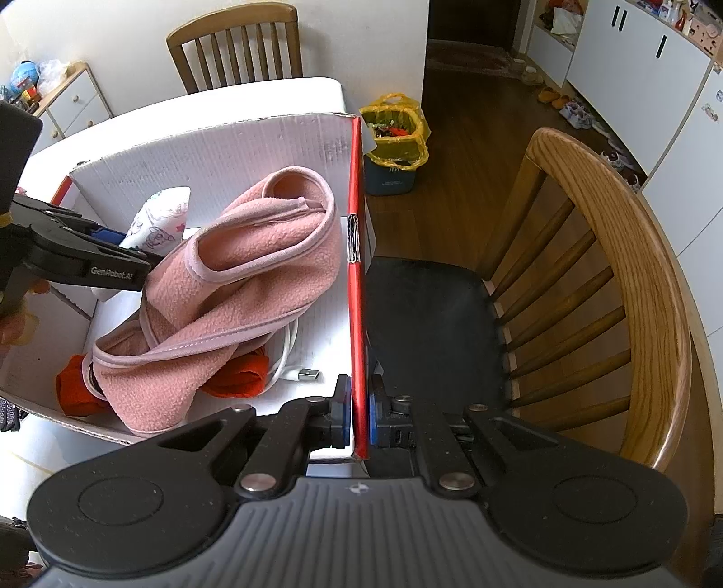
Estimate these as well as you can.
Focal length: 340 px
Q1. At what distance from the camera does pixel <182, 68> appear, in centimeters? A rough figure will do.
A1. Somewhere near 82 cm.

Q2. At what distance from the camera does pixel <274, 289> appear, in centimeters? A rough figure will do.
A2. Somewhere near 21 cm.

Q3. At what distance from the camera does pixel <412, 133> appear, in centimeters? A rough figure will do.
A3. Somewhere near 105 cm.

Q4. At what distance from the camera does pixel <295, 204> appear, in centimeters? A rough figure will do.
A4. Somewhere near 20 cm.

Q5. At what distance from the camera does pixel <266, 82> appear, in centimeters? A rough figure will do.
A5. Somewhere near 44 cm.

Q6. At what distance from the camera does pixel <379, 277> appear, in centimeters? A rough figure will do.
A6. Somewhere near 64 cm.

